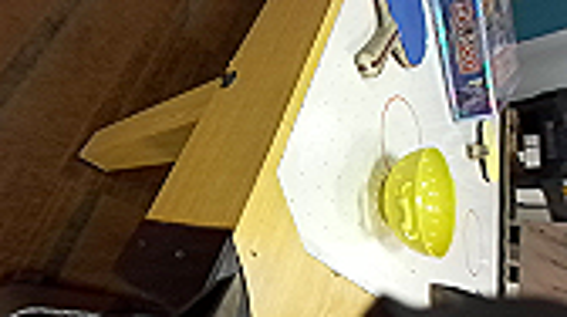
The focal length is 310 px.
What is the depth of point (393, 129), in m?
0.395
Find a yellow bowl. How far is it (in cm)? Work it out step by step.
Pixel: (413, 177)
Edge pixels: (418, 150), (418, 251)
Span in the image = 251 − 150 = 101 px
Actual span ≈ 10.1 cm
Distance from the camera = focal length × actual span ÷ span in the image = 310 × 10.1 ÷ 101 = 31.0 cm
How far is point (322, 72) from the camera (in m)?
0.297
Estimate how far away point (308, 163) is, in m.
0.270
